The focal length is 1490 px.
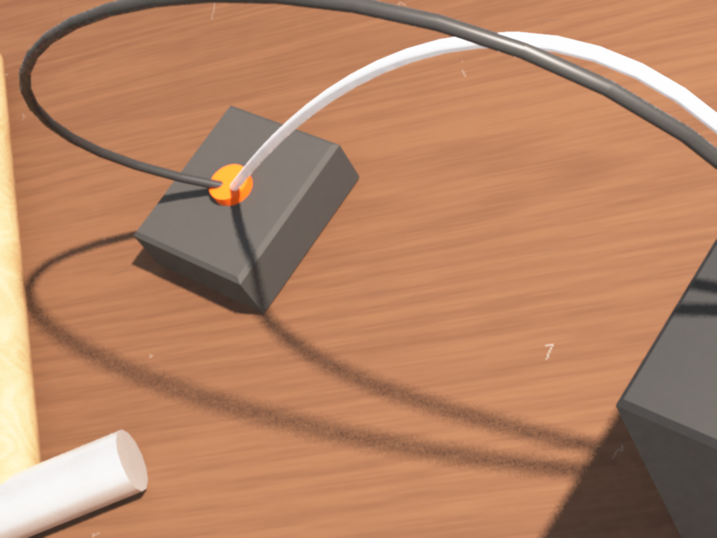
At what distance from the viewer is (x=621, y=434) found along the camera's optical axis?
1.808ft

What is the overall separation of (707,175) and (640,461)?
0.416 ft

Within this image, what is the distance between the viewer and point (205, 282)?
2.148ft

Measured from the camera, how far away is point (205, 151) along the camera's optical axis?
66.8cm

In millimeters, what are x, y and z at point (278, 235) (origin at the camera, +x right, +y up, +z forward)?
(-34, 14, 631)

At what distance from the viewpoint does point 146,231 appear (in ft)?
2.150

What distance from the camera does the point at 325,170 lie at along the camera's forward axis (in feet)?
2.104

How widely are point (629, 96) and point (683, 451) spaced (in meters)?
0.120

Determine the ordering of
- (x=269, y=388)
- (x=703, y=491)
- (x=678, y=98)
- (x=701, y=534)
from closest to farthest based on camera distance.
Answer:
(x=678, y=98), (x=703, y=491), (x=701, y=534), (x=269, y=388)

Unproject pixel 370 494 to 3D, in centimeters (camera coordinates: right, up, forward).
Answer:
(0.5, -8.7, 57.6)

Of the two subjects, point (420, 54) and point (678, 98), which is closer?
point (678, 98)

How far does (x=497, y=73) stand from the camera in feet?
2.190

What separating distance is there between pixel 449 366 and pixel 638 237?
91 millimetres

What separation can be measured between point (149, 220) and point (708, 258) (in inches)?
11.65

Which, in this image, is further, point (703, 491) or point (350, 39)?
point (350, 39)

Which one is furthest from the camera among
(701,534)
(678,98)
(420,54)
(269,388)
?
(269,388)

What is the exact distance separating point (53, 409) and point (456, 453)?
0.634 feet

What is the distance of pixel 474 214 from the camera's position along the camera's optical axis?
0.630 metres

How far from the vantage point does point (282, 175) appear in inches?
25.32

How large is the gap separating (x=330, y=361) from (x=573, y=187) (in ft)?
0.408

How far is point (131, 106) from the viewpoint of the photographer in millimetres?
745

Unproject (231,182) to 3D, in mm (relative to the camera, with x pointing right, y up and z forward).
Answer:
(-55, 37, 645)
